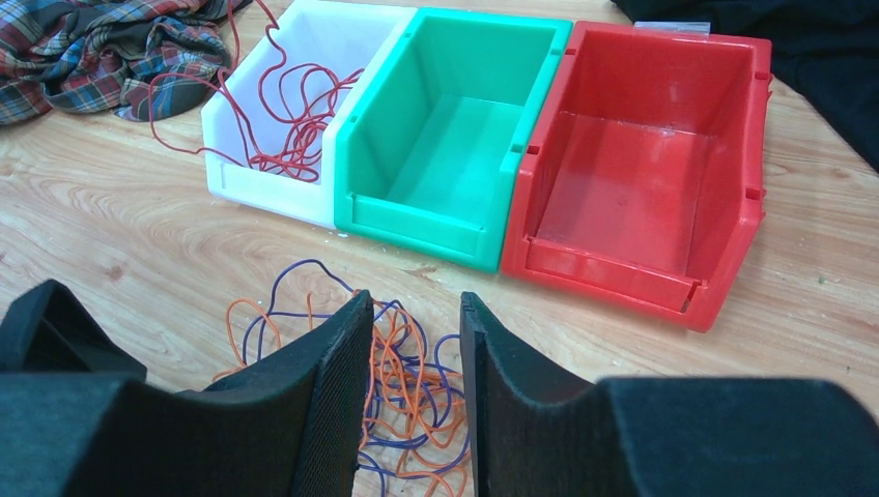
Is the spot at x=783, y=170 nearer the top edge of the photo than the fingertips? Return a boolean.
True.
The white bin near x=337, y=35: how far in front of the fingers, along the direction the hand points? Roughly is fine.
About 31 cm.
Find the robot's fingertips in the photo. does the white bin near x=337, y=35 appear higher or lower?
The white bin near x=337, y=35 is higher in the photo.
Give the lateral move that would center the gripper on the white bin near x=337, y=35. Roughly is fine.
Estimate: 8 cm left.
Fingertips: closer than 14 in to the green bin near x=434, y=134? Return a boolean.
True
